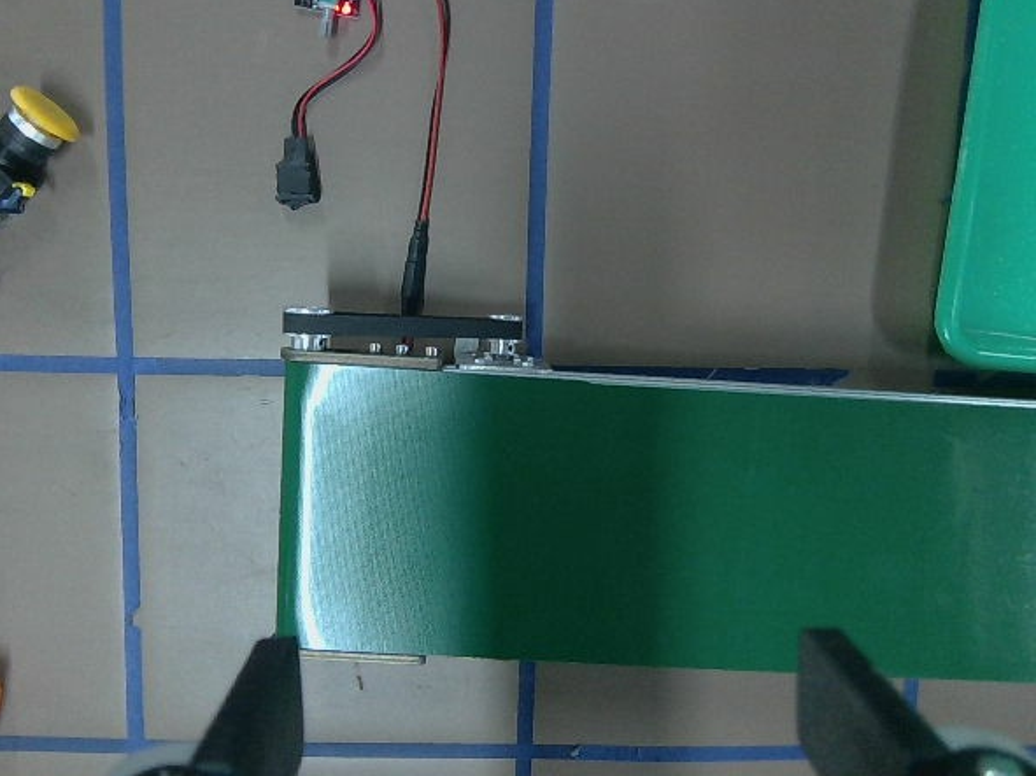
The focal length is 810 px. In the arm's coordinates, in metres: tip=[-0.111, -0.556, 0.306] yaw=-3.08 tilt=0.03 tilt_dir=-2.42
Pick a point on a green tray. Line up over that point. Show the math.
Green tray: at (987, 286)
Where the gripper would land: (495, 428)
Gap right in the picture ≈ 0.289 m
Gap up in the picture ≈ 0.063 m
Picture right, in the arm's axes = (cos(yaw), sin(yaw)) = (cos(-3.08), sin(-3.08)) = (-0.998, -0.062)
Picture up, in the arm's axes = (-sin(yaw), cos(yaw)) = (0.062, -0.998)
Move = gap right · picture right + gap up · picture up = 0.289 · (-0.998, -0.062) + 0.063 · (0.062, -0.998) = (-0.285, -0.081) m
Target = tip + move = (-0.111, -0.556) + (-0.285, -0.081) = (-0.396, -0.637) m
Length of the move = √((-0.285)² + (-0.081)²) = 0.296 m
Lined up before moving (within 0.02 m)? 0.296 ≥ 0.02, so no
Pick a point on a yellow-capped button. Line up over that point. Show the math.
Yellow-capped button: at (41, 111)
Where the gripper would land: (495, 428)
Gap right in the picture ≈ -0.234 m
Gap up in the picture ≈ 0.169 m
Picture right, in the arm's axes = (cos(yaw), sin(yaw)) = (cos(-3.08), sin(-3.08)) = (-0.998, -0.062)
Picture up, in the arm's axes = (-sin(yaw), cos(yaw)) = (0.062, -0.998)
Move = gap right · picture right + gap up · picture up = -0.234 · (-0.998, -0.062) + 0.169 · (0.062, -0.998) = (0.244, -0.154) m
Target = tip + move = (-0.111, -0.556) + (0.244, -0.154) = (0.133, -0.710) m
Length of the move = √(0.244² + (-0.154)²) = 0.289 m
Lined up before moving (within 0.02 m)? 0.289 ≥ 0.02, so no
